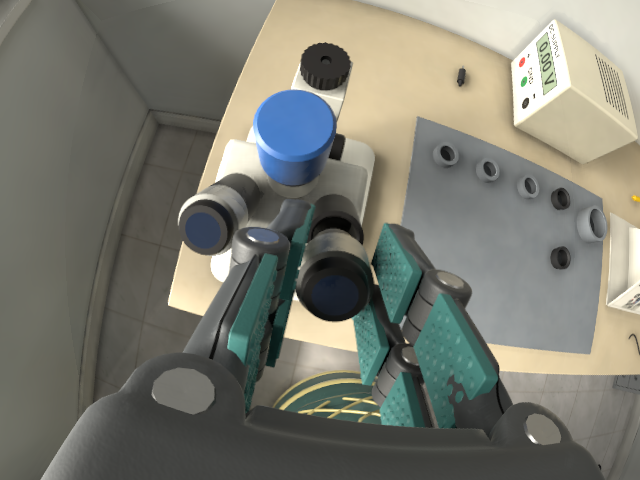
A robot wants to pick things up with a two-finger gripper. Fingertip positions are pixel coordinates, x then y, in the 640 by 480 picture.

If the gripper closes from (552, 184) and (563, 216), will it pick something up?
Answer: Yes

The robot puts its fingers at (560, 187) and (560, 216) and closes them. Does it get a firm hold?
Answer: Yes

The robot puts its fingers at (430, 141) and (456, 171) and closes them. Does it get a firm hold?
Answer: Yes

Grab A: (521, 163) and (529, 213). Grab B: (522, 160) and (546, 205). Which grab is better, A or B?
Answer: A

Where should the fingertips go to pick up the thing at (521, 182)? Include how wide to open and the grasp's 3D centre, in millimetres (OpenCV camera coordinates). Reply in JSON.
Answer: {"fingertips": [[518, 170], [533, 205]], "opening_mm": 62, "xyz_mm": [337, -86, 452]}

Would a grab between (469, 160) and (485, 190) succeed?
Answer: No

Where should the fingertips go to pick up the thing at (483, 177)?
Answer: [[475, 154], [495, 187]]

